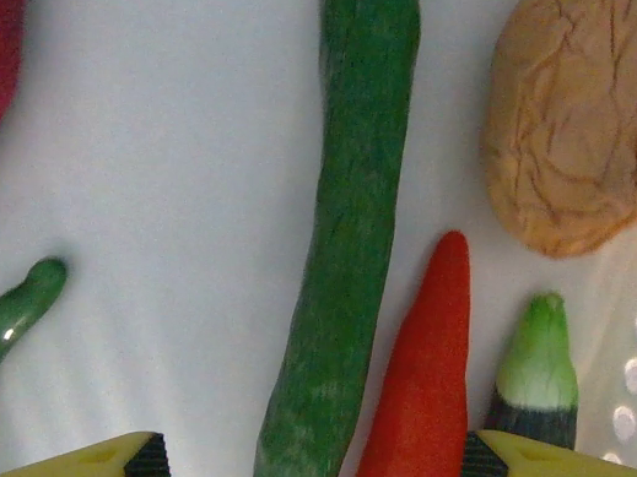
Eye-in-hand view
After a quarter turn clockwise of the image, which of the red chili located at (416, 408) or the long dark-green cucumber located at (343, 287) lies closer to the right edge? The long dark-green cucumber
If the photo is cropped starting at the lower edge, would the red chili located at (416, 408) be removed before the long dark-green cucumber located at (343, 287)? Yes
